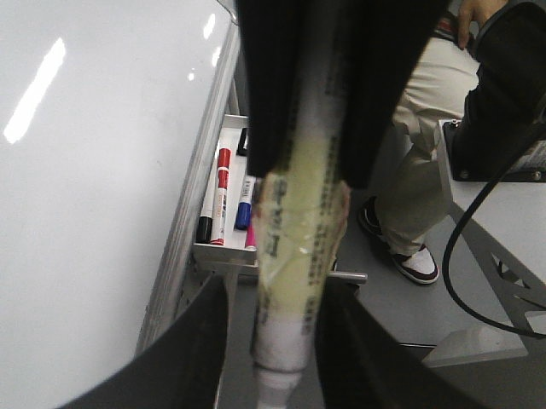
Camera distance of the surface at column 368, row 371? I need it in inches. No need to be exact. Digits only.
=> 3
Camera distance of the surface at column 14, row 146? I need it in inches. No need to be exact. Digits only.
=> 9
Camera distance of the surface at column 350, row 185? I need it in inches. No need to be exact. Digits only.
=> 3
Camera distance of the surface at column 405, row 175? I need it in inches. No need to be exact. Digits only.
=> 39
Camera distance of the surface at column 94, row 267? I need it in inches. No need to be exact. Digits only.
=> 9
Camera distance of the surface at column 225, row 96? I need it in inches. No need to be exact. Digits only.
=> 14
